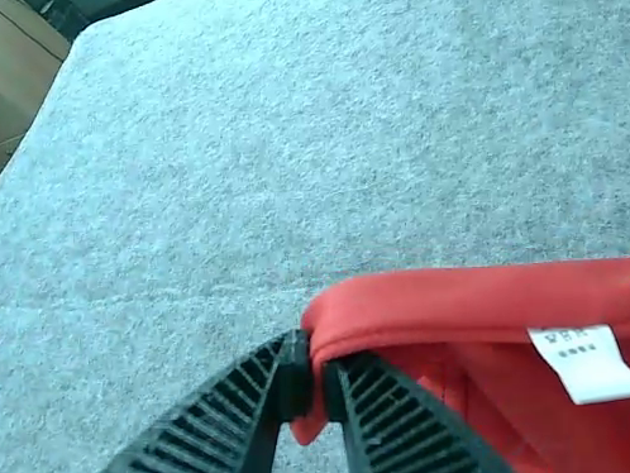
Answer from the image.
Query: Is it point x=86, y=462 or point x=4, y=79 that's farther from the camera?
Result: point x=4, y=79
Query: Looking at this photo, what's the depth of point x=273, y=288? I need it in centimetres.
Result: 25.8
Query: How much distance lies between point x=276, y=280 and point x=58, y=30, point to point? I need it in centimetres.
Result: 178.4
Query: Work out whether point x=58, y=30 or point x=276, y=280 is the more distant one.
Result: point x=58, y=30
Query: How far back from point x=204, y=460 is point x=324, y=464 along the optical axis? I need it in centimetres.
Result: 11.2
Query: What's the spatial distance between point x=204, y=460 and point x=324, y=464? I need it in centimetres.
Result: 12.3
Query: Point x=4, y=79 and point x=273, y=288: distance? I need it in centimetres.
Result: 154.4
